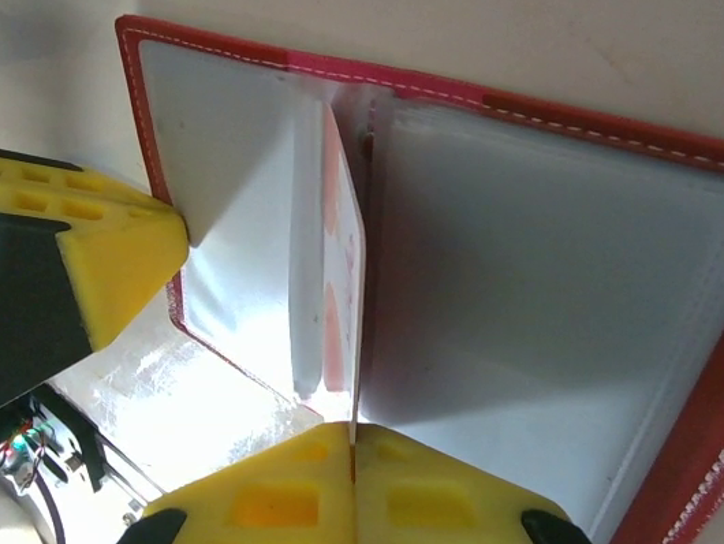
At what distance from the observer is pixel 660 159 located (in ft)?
0.26

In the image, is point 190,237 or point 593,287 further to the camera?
point 190,237

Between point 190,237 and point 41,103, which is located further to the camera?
point 41,103

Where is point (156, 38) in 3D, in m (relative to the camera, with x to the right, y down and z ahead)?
(-0.052, -0.059, 0.131)

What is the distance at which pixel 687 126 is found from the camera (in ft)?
0.26

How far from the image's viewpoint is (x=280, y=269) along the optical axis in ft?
0.46

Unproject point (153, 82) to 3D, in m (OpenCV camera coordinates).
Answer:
(-0.054, -0.049, 0.137)

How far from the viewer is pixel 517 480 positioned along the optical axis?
0.12 meters

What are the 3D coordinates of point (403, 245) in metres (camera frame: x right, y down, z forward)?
(0.009, -0.006, 0.115)

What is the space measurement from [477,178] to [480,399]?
0.05m

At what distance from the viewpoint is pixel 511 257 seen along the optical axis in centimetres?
10.1

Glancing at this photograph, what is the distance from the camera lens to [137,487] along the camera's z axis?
12.46 inches

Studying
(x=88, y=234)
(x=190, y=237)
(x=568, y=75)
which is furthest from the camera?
(x=190, y=237)

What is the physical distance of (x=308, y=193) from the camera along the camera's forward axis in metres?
0.12

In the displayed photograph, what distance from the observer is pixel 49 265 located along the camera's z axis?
0.407 feet

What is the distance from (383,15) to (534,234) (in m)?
0.05

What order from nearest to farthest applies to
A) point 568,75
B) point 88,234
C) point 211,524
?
point 211,524 → point 568,75 → point 88,234

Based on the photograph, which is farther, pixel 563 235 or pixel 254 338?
pixel 254 338

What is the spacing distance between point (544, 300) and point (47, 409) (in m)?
0.33

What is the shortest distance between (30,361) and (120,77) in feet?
0.27

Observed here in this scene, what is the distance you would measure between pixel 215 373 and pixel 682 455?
149 millimetres

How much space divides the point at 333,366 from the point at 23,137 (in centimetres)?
15.9

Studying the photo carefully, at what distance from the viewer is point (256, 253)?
0.14m
